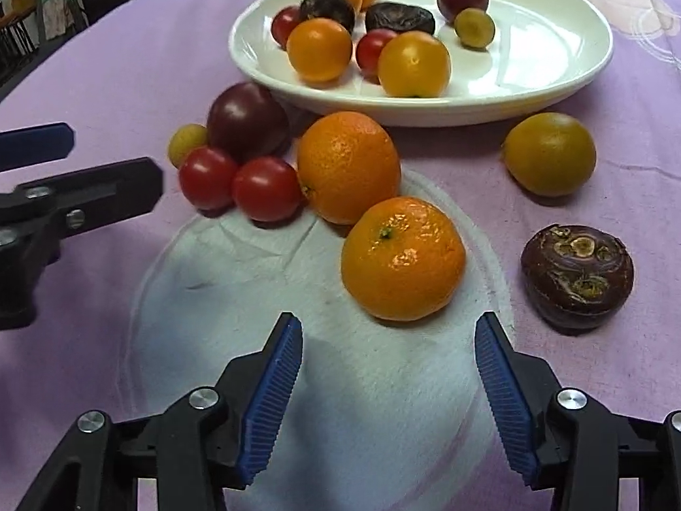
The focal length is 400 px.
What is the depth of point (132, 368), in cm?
12.8
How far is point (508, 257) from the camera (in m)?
0.15
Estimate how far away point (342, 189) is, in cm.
14.9
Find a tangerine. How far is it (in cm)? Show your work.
Location: (404, 257)
Edge pixels: (364, 309), (442, 213)
Apparent size = √((442 − 364)² + (309 − 213)²) = 124 px
Real size ≈ 4.1 cm
Distance = focal length × real size / apparent size = 400 × 4.1 / 124 = 13.2 cm
